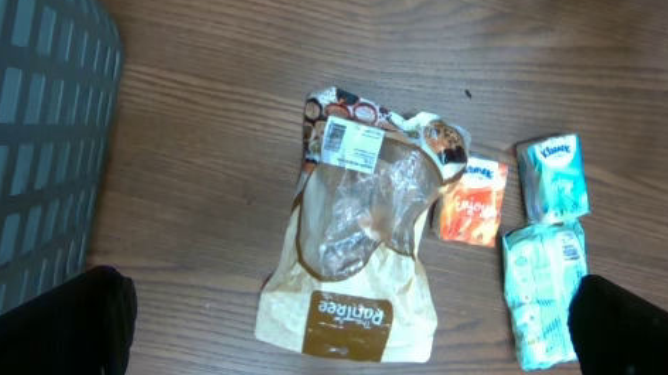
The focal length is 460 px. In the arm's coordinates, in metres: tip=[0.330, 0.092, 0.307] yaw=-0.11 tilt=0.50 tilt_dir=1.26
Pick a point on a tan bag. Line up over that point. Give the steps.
Tan bag: at (344, 302)
Going straight down, the gripper lands at: (309, 184)
Error right in the image ≈ 0.029 m
Error up in the image ≈ -0.095 m
Image right, in the arm's axes = (cos(yaw), sin(yaw)) = (cos(-0.11), sin(-0.11)) = (0.994, -0.110)
Image up, in the arm's axes = (-sin(yaw), cos(yaw)) = (0.110, 0.994)
Move = error right × image right + error up × image up = 0.029 × (0.994, -0.110) + (-0.095) × (0.110, 0.994) = (0.018, -0.098) m
Target = tip + move = (0.330, 0.092) + (0.018, -0.098) = (0.348, -0.006) m
Distance to move = √(0.018² + (-0.098)²) = 0.100 m
Lined up before moving (within 0.02 m)? 0.100 ≥ 0.02, so no
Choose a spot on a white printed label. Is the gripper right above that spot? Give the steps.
White printed label: at (351, 143)
Going straight down, the gripper lands at: (309, 184)
Error right in the image ≈ 0.033 m
Error up in the image ≈ 0.034 m
Image right, in the arm's axes = (cos(yaw), sin(yaw)) = (cos(-0.11), sin(-0.11)) = (0.994, -0.110)
Image up, in the arm's axes = (-sin(yaw), cos(yaw)) = (0.110, 0.994)
Move = error right × image right + error up × image up = 0.033 × (0.994, -0.110) + 0.034 × (0.110, 0.994) = (0.037, 0.030) m
Target = tip + move = (0.330, 0.092) + (0.037, 0.030) = (0.367, 0.122) m
Distance to move = √(0.037² + 0.030²) = 0.048 m
Lined up (within 0.02 m)? 0.048 ≥ 0.02, so no
